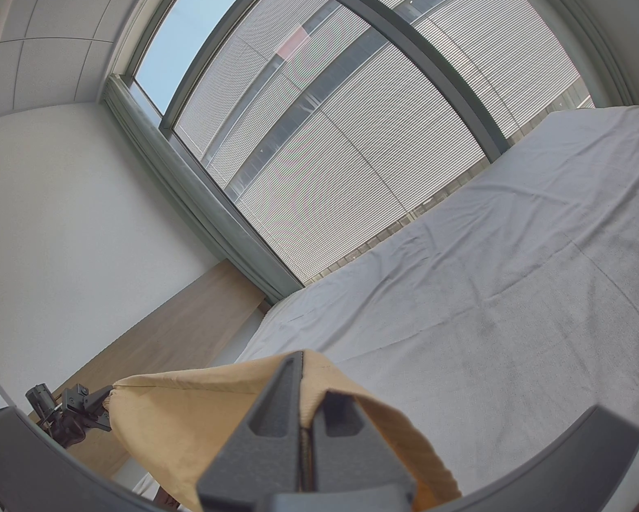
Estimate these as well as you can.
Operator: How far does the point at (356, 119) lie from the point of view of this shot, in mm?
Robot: Roughly 958 millimetres.
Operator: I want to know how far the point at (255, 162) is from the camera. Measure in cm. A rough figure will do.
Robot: It's 121 centimetres away.
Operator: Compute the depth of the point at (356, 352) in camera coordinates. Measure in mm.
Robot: Its depth is about 494 millimetres.
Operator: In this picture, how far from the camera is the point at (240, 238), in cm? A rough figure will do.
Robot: 127 centimetres.
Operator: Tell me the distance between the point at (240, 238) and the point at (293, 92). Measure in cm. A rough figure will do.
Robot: Looks like 92 centimetres.
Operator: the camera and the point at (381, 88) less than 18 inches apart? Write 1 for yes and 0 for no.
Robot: 0
